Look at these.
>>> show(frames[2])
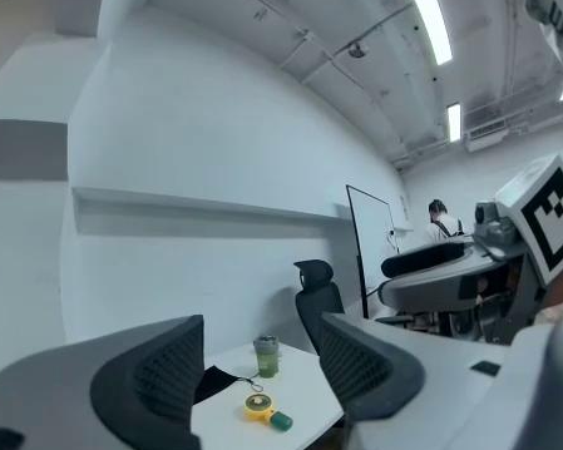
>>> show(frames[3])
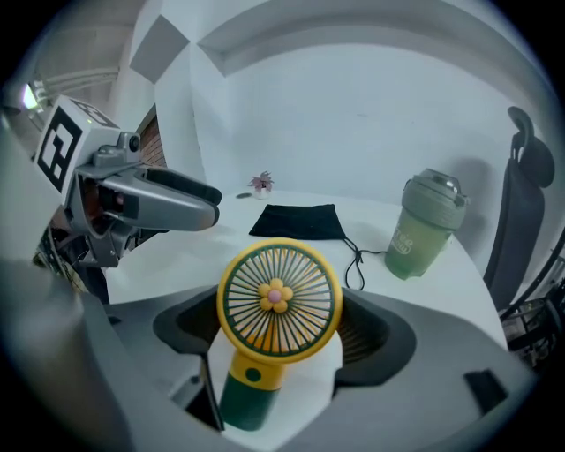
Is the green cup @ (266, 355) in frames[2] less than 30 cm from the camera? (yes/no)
no

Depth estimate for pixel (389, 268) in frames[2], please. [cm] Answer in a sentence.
From the lens, pixel (389, 268) in frames[2] is about 21.6 cm away.

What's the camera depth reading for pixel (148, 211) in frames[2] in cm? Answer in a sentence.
Relative to the camera, pixel (148, 211) in frames[2] sits at a depth of 74.0 cm.

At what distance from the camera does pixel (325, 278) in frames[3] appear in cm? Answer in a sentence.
From the lens, pixel (325, 278) in frames[3] is about 9.1 cm away.

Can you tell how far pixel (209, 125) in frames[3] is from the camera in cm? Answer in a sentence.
As far as I can tell, pixel (209, 125) in frames[3] is 44.6 cm from the camera.

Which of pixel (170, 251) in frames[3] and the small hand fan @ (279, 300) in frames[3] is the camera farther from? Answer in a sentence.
Of pixel (170, 251) in frames[3] and the small hand fan @ (279, 300) in frames[3], the one farther from the camera is pixel (170, 251) in frames[3].

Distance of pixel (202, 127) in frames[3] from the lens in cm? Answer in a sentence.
The z-distance from the camera to pixel (202, 127) in frames[3] is 42.3 cm.

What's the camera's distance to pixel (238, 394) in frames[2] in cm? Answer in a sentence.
The distance from the camera to pixel (238, 394) in frames[2] is 46.1 cm.

